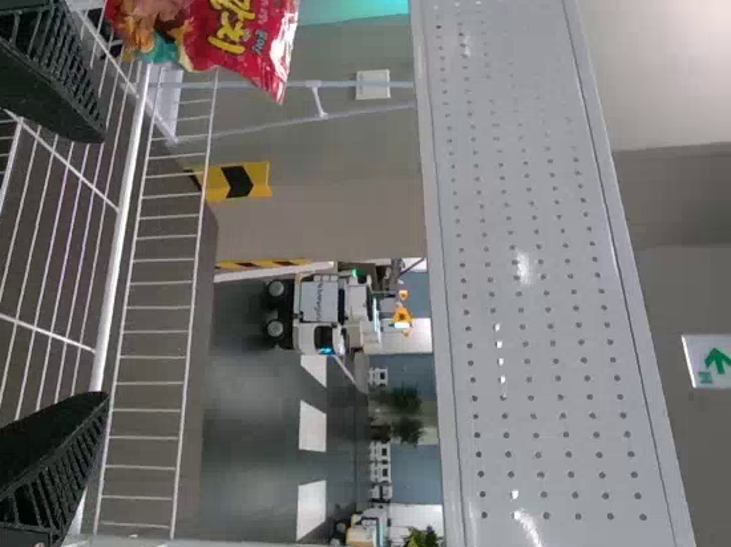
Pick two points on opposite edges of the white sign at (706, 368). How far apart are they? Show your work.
Real span ≈ 22.5 cm
Opposite edges: (706, 335), (706, 388)
Span in pixels = 388 − 335 = 53 px
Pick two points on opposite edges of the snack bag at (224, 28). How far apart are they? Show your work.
Real span ≈ 12.9 cm
Opposite edges: (183, 21), (292, 42)
Span in pixels = √((292 − 183)² + (42 − 21)²) = 111 px
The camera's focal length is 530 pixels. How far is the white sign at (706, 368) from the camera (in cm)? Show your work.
Distance = focal length × real span / span in pixels = 530 × 22.5 / 53 = 225.0 cm
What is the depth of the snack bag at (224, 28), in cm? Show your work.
Distance = focal length × real span / span in pixels = 530 × 12.9 / 111 = 61.6 cm
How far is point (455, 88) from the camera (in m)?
0.591
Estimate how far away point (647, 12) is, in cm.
175.4
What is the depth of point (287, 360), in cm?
579.3
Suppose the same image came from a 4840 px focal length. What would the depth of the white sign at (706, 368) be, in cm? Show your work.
Distance = focal length × real span / span in pixels = 4840 × 22.5 / 53 = 2054.7 cm
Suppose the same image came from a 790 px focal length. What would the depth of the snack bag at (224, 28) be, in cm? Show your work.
Distance = focal length × real span / span in pixels = 790 × 12.9 / 111 = 91.8 cm
